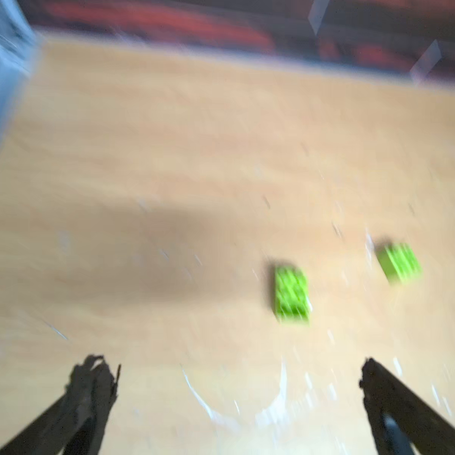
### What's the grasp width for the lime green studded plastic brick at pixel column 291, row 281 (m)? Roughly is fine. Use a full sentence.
The breadth of the lime green studded plastic brick at pixel column 291, row 281 is about 0.03 metres.

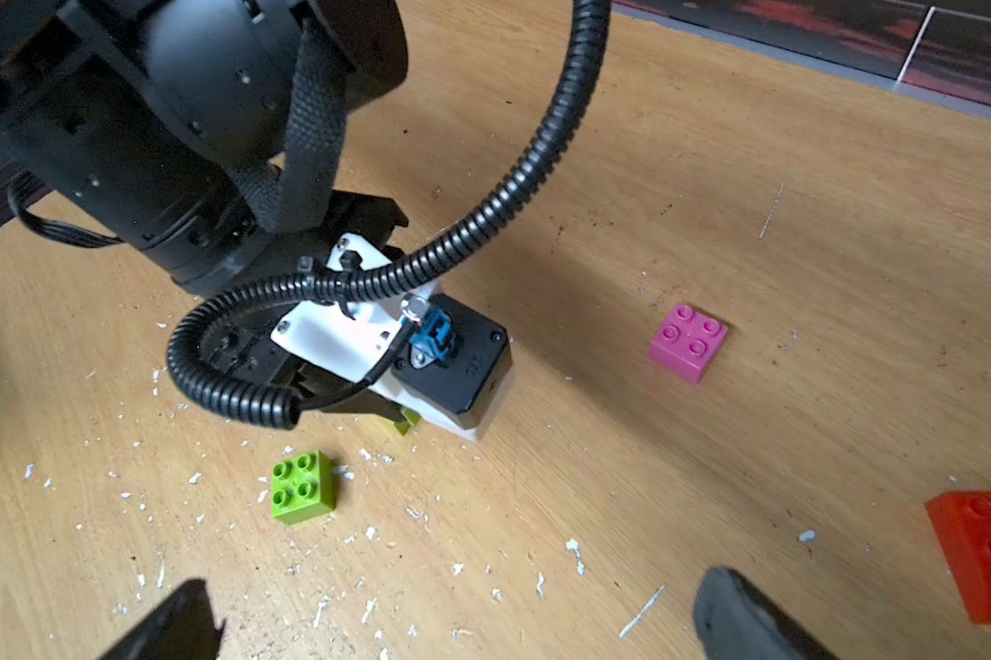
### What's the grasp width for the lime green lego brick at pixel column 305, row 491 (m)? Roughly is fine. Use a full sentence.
The breadth of the lime green lego brick at pixel column 305, row 491 is about 0.04 metres.

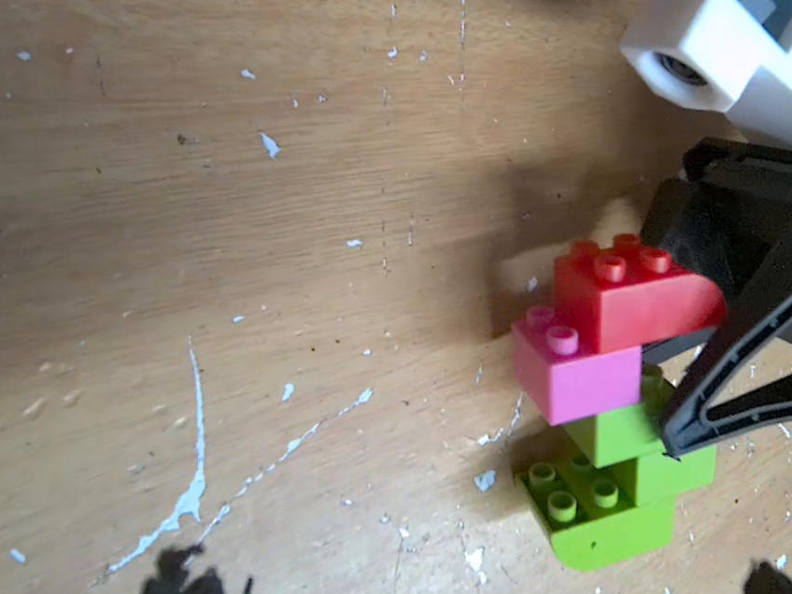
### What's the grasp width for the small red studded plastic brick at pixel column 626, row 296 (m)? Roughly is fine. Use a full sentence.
The breadth of the small red studded plastic brick at pixel column 626, row 296 is about 0.05 metres.

